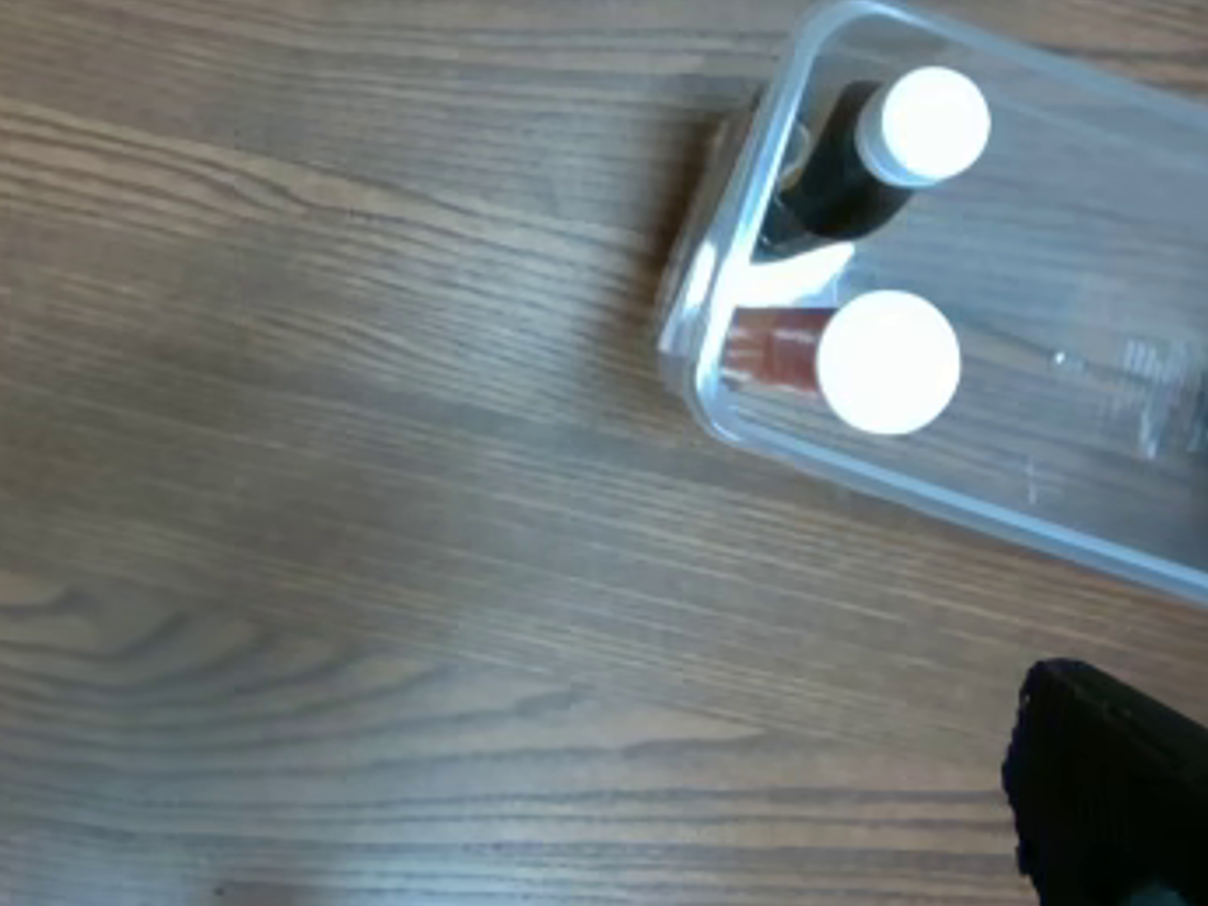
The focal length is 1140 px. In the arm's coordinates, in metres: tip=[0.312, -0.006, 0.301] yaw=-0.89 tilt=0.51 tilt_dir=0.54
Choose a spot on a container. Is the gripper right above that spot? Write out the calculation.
Container: pixel (1153, 253)
Where the gripper would land: (390, 434)
Error right in the image: about 0.283 m
Error up in the image: about 0.068 m
Image right, in the arm's axes = (cos(yaw), sin(yaw)) = (cos(-0.89), sin(-0.89)) = (0.629, -0.777)
Image up, in the arm's axes = (-sin(yaw), cos(yaw)) = (0.777, 0.629)
Move = error right * image right + error up * image up = 0.283 * (0.629, -0.777) + 0.068 * (0.777, 0.629) = (0.231, -0.177) m
New position = tip + move = (0.312, -0.006) + (0.231, -0.177) = (0.543, -0.183) m
Length of the move = sqrt(0.231^2 + (-0.177)^2) = 0.291 m
Lined up (within 0.02 m)? 0.291 >= 0.02, so no
